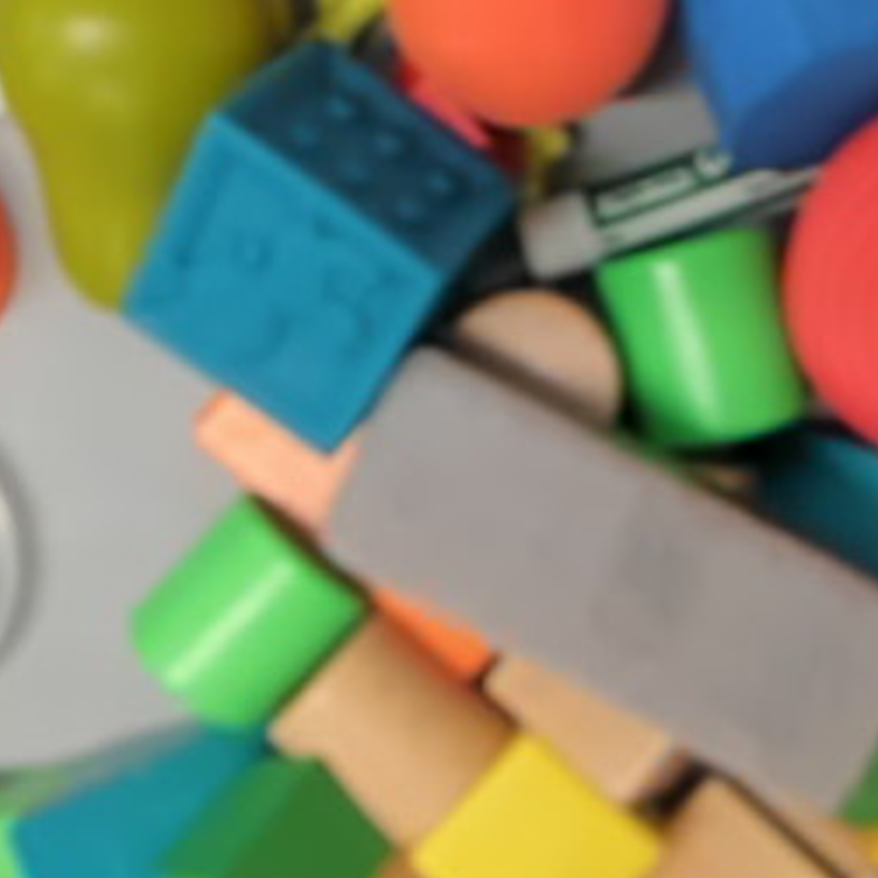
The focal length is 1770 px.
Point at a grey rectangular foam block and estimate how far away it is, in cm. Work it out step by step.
Position in the image: (634, 575)
Endpoints: (570, 684), (681, 477)
Span in the image = sqrt((681 - 570)^2 + (684 - 477)^2) = 235 px
Physical span ≈ 5.1 cm
Depth = focal length * physical span / span in the image = 1770 * 5.1 / 235 = 38.4 cm
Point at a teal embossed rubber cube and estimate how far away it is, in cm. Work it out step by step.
Position in the image: (309, 232)
Endpoints: (208, 372), (407, 102)
Span in the image = sqrt((407 - 208)^2 + (372 - 102)^2) = 335 px
Physical span ≈ 7.3 cm
Depth = focal length * physical span / span in the image = 1770 * 7.3 / 335 = 38.6 cm
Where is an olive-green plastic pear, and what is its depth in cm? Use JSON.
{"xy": [127, 22], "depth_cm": 36.3}
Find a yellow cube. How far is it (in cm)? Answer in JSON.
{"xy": [536, 848], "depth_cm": 42.5}
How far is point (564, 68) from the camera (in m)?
0.36
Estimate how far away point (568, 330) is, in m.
0.39
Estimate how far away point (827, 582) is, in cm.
36.8
